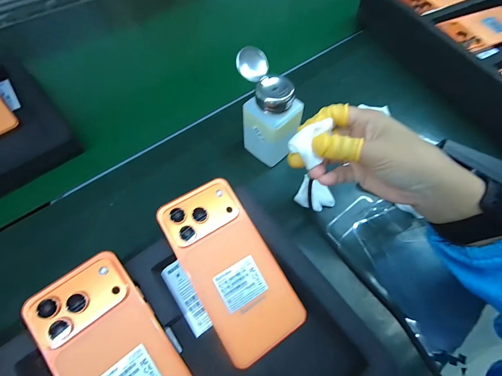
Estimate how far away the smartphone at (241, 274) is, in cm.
24.5
